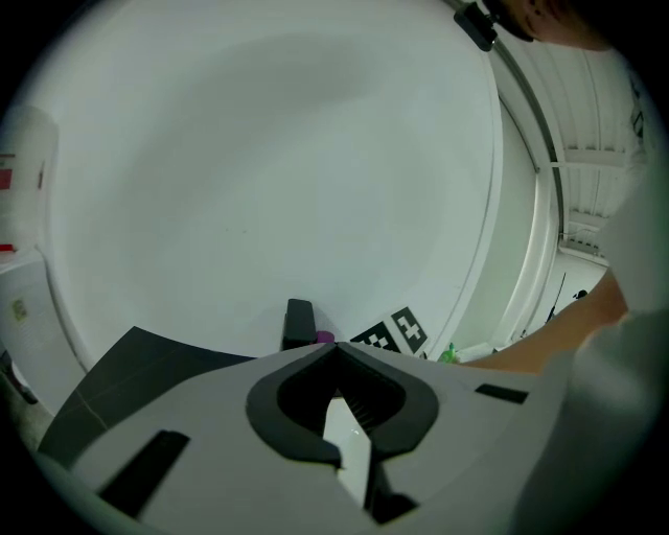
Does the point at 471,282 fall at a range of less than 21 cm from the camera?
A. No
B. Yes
A
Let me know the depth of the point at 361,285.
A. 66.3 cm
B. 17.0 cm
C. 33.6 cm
C
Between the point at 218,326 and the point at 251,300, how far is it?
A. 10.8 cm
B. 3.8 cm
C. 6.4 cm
A
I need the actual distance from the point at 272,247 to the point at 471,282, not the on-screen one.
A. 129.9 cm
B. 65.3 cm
B
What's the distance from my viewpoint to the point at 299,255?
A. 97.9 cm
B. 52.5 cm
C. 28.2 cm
C
